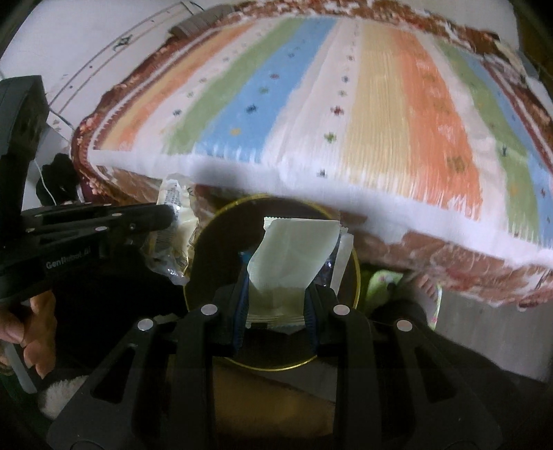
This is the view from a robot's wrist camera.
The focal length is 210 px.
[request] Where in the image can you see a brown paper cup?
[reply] The camera can't see the brown paper cup from here.
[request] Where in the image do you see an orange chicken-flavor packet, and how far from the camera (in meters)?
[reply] I can't spot any orange chicken-flavor packet.
[request] Between point (276, 153) and the pale packet near (294, 253), what's the distance? Tell me briefly.
[reply] Straight-line distance, point (276, 153) to the pale packet near (294, 253): 0.191 metres.
